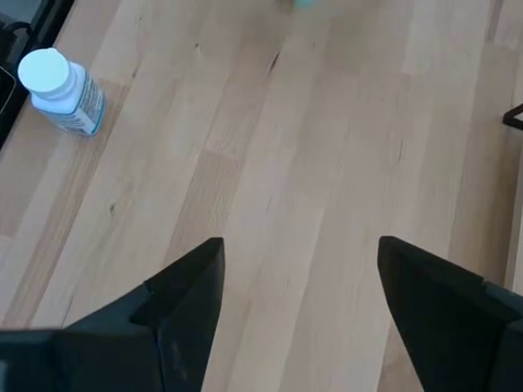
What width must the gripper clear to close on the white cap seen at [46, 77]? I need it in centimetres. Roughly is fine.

About 4 centimetres.

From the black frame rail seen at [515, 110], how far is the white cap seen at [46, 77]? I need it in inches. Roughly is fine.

About 19 inches.

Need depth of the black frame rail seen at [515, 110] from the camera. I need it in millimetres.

About 400 millimetres.

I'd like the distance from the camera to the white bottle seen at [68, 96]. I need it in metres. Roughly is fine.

About 0.31 metres.

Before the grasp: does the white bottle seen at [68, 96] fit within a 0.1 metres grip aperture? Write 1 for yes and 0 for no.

1

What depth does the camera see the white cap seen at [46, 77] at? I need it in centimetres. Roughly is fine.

About 29 centimetres.

